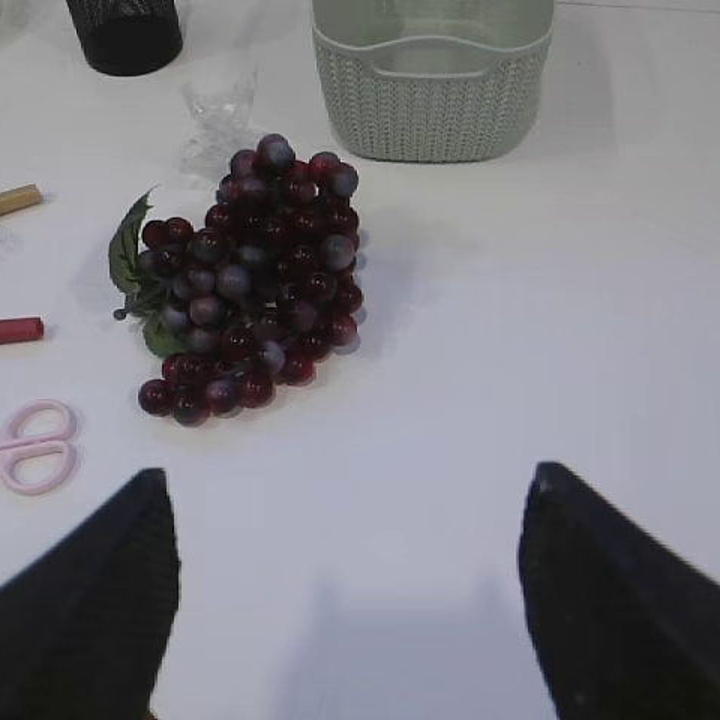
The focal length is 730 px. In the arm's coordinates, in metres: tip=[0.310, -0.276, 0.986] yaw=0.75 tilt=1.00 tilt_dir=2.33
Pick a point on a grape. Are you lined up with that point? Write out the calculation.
Grape: pixel (155, 398)
Where the gripper would land if it went straight down: (340, 682)
Error right in the picture: about -0.095 m
Error up in the picture: about 0.135 m
Picture right, in the arm's axes = (cos(yaw), sin(yaw)) = (cos(0.75), sin(0.75)) = (0.732, 0.682)
Picture up, in the arm's axes = (-sin(yaw), cos(yaw)) = (-0.682, 0.732)
Move = error right * picture right + error up * picture up = -0.095 * (0.732, 0.682) + 0.135 * (-0.682, 0.732) = (-0.162, 0.034) m
New position = tip + move = (0.310, -0.276) + (-0.162, 0.034) = (0.148, -0.242) m
Distance to move = sqrt((-0.162)^2 + 0.034^2) = 0.166 m
Lined up (within 0.02 m)? 0.166 >= 0.02, so no
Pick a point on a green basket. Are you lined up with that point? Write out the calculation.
Green basket: pixel (431, 81)
Where the gripper would land if it went straight down: (340, 682)
Error right in the picture: about 0.057 m
Error up in the picture: about 0.322 m
Picture right, in the arm's axes = (cos(yaw), sin(yaw)) = (cos(0.75), sin(0.75)) = (0.732, 0.682)
Picture up, in the arm's axes = (-sin(yaw), cos(yaw)) = (-0.682, 0.732)
Move = error right * picture right + error up * picture up = 0.057 * (0.732, 0.682) + 0.322 * (-0.682, 0.732) = (-0.178, 0.275) m
New position = tip + move = (0.310, -0.276) + (-0.178, 0.275) = (0.132, -0.001) m
Distance to move = sqrt((-0.178)^2 + 0.275^2) = 0.328 m
Lined up (within 0.02 m)? 0.328 >= 0.02, so no
